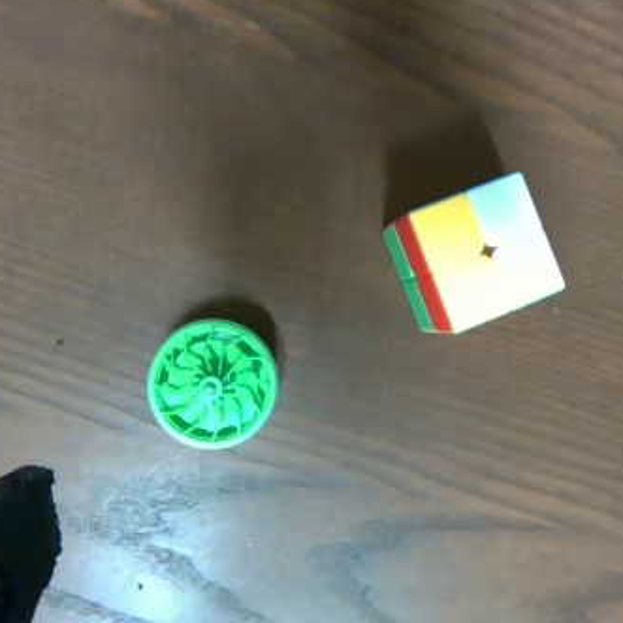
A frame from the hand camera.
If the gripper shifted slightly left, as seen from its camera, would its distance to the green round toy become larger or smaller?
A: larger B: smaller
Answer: B: smaller
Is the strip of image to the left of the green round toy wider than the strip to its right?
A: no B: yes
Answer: A: no
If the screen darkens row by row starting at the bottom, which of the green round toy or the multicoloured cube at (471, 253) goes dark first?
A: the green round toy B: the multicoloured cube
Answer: A: the green round toy
